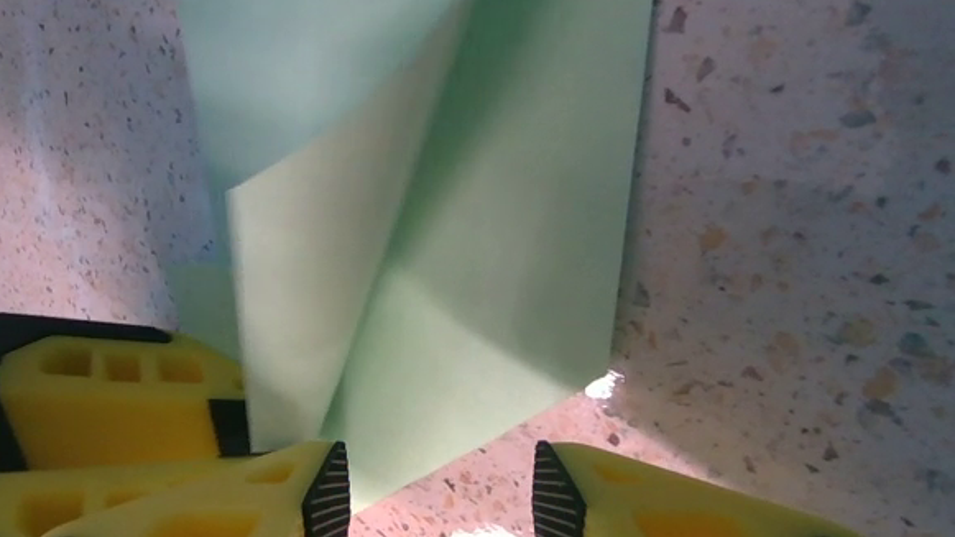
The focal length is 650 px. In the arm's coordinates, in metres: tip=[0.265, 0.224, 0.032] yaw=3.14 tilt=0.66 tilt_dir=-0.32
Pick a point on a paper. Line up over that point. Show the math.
Paper: pixel (489, 302)
Where the gripper would land: (528, 399)
Gap right in the picture ≈ -0.008 m
Gap up in the picture ≈ 0.016 m
Picture right, in the arm's axes = (cos(yaw), sin(yaw)) = (cos(3.14), sin(3.14)) = (-1.000, 0.002)
Picture up, in the arm's axes = (-sin(yaw), cos(yaw)) = (-0.002, -1.000)
Move = gap right × picture right + gap up × picture up = -0.008 × (-1.000, 0.002) + 0.016 × (-0.002, -1.000) = (0.008, -0.016) m
Goal = tip + move = (0.265, 0.224) + (0.008, -0.016) = (0.273, 0.208) m
Distance to move = √(0.008² + (-0.016)²) = 0.018 m
Lined up before moving (within 0.02 m)? 0.018 < 0.02, so yes
